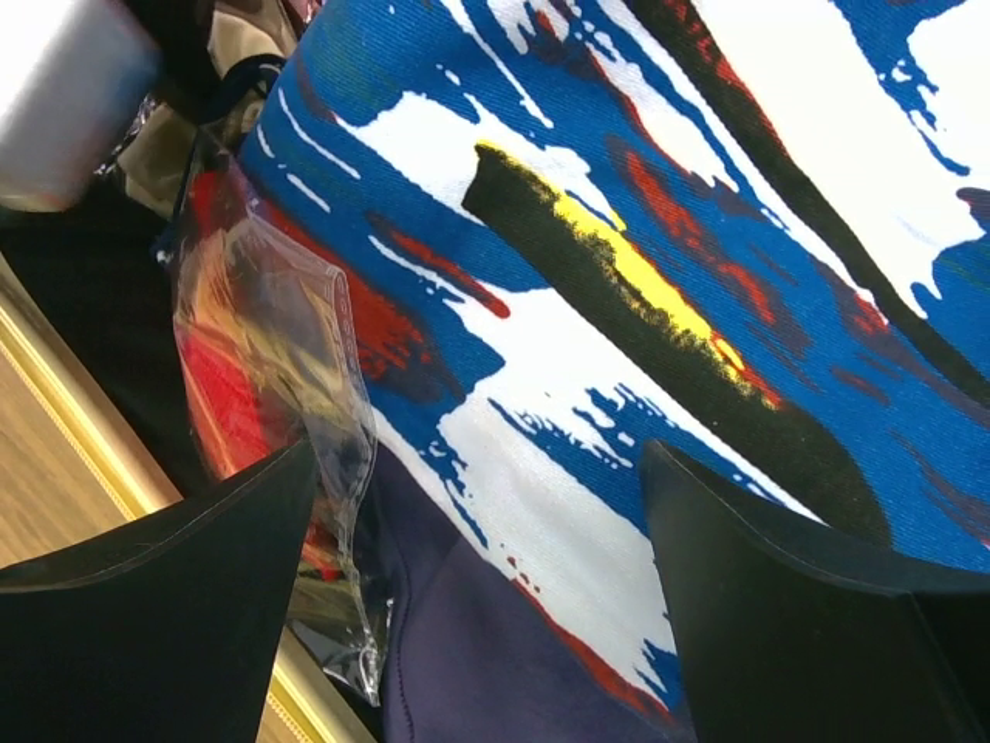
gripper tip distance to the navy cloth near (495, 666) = 7.9cm
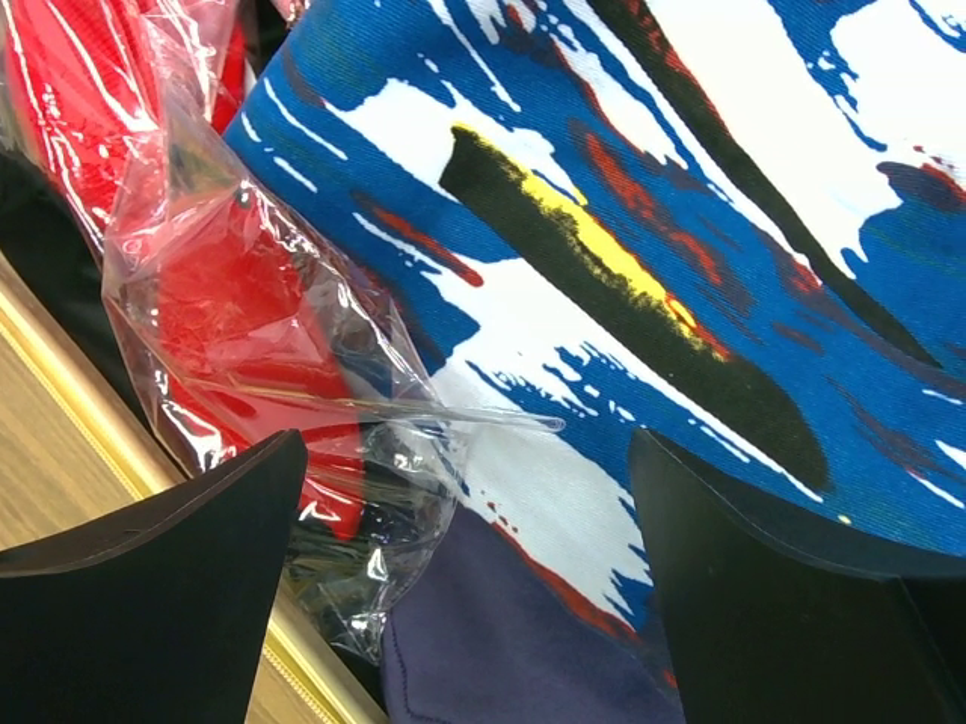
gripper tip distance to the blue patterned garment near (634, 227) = 8.8cm
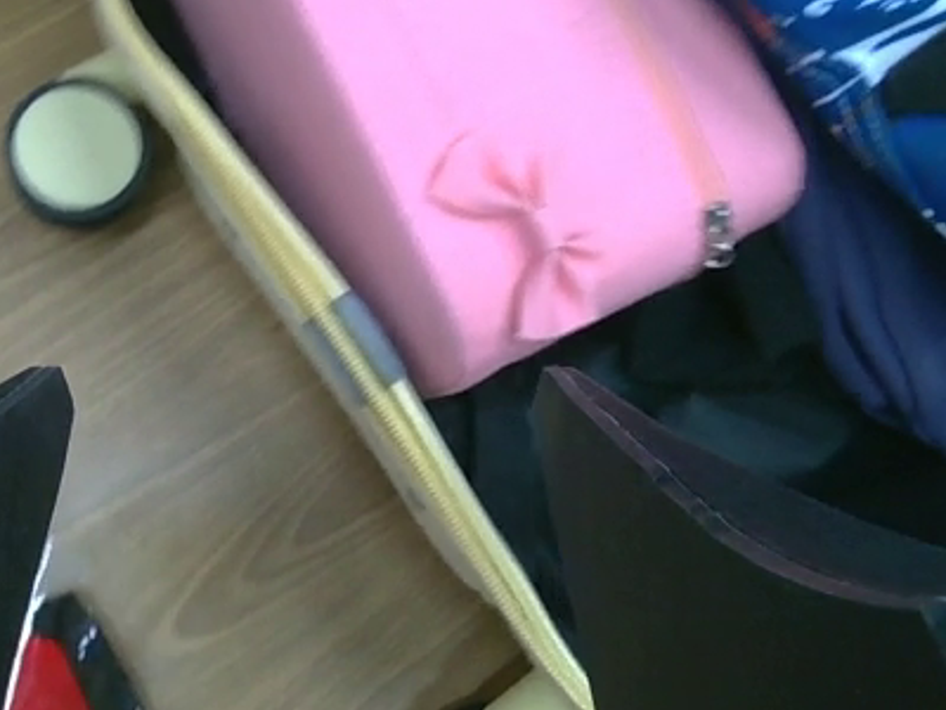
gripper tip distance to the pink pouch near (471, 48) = 15.7cm
